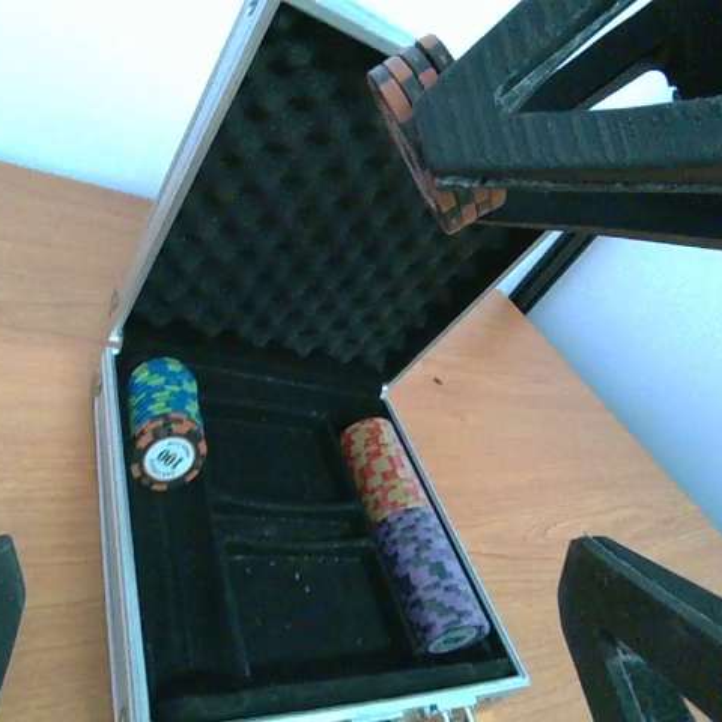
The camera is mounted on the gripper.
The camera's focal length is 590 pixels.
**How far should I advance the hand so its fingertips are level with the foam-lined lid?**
Around 255 millimeters.

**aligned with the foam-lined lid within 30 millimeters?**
Yes.

